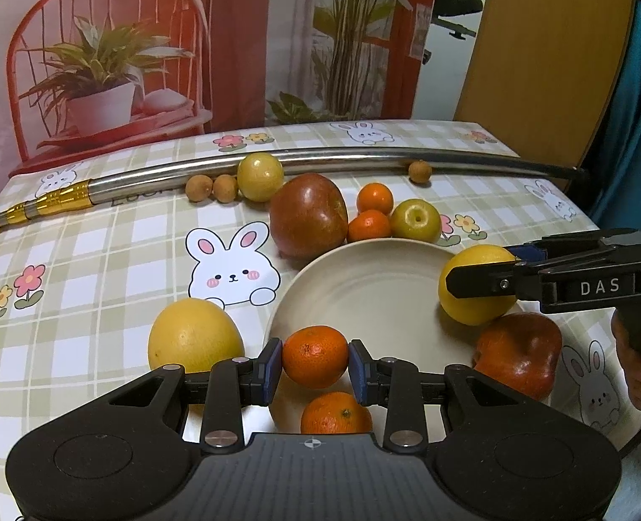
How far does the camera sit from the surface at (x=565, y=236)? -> around 19.1 cm
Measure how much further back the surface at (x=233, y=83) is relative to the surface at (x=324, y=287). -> around 32.1 cm
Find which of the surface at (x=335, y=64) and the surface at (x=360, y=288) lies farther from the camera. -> the surface at (x=335, y=64)
